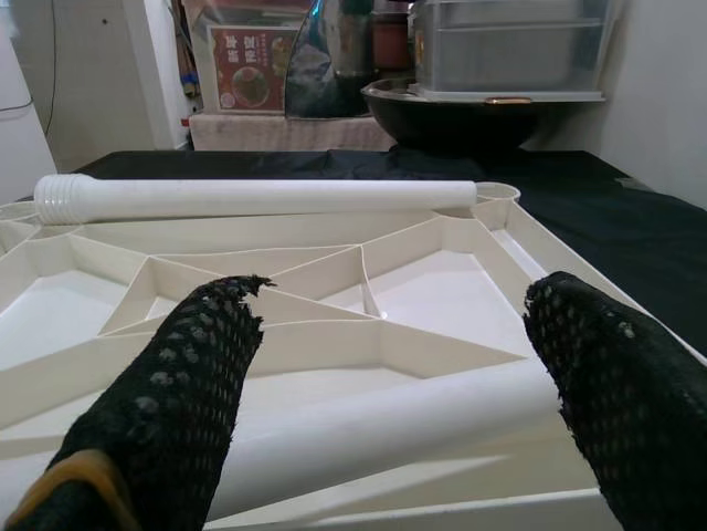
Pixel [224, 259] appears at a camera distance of 350 millimeters.
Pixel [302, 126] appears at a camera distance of 1011 millimeters.
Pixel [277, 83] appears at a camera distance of 993 millimeters.
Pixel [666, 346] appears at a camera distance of 66 millimeters.
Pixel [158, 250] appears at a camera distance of 394 millimeters.
